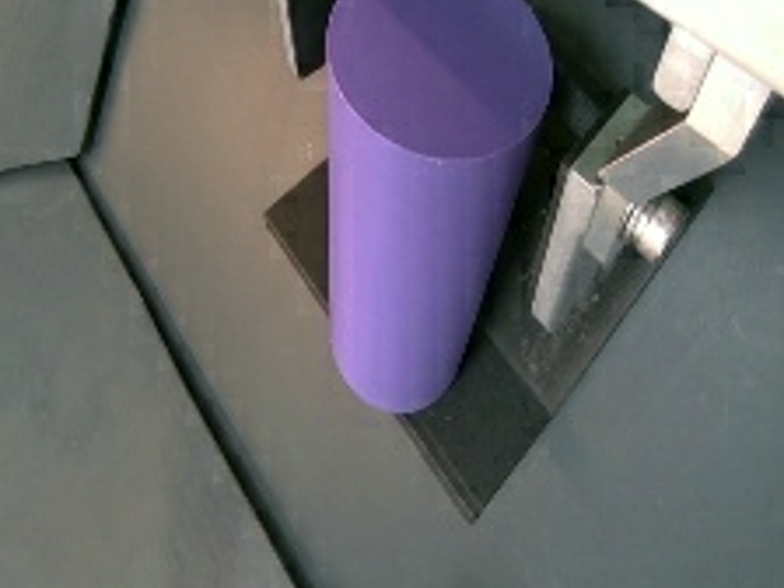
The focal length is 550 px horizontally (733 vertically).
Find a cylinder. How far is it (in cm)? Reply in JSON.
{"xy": [442, 78], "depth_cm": 11.4}
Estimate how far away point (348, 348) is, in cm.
17.3
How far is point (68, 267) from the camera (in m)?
0.338
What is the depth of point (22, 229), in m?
0.348
